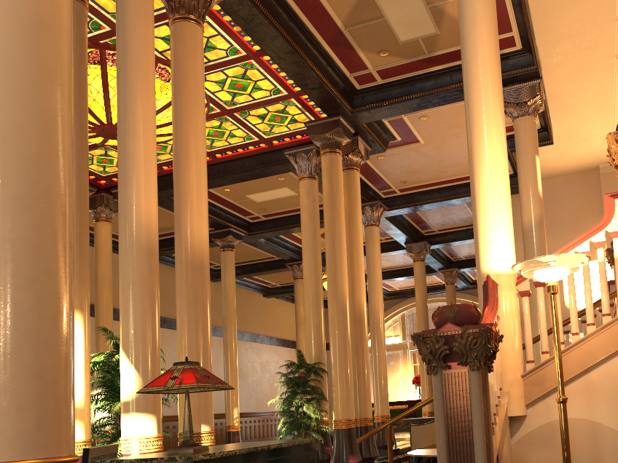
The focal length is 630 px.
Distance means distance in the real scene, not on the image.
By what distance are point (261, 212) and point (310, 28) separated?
7.76m

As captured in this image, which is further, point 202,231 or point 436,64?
point 436,64

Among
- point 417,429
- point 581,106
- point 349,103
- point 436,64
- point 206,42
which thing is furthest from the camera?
point 417,429

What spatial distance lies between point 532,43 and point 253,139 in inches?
211

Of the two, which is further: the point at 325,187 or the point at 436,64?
the point at 325,187

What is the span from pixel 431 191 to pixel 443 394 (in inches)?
475

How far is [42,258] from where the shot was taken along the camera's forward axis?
1.85 metres

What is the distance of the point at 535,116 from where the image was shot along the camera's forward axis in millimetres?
10026

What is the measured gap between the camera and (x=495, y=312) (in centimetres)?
501

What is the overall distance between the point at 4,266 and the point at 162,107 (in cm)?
887

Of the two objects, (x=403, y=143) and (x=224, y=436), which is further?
(x=224, y=436)

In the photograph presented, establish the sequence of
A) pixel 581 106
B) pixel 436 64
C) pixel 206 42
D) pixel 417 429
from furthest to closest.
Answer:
pixel 417 429 > pixel 581 106 > pixel 436 64 > pixel 206 42

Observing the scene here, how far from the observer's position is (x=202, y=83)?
747 centimetres

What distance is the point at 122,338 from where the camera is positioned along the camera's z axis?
5.87m

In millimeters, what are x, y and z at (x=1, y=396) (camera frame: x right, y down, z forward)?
(-789, 429, 1684)

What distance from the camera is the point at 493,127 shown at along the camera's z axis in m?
5.71

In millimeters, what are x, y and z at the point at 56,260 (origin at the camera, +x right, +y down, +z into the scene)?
(-705, 89, 1887)

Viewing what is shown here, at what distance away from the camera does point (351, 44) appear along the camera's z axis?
9.58 metres

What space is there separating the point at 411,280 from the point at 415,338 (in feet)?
72.3

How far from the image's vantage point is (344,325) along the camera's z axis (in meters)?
10.2

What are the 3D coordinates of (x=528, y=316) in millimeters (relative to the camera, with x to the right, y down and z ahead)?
(1895, 709, 5266)

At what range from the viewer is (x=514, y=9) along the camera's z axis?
884 centimetres

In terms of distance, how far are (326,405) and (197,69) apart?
6075 millimetres
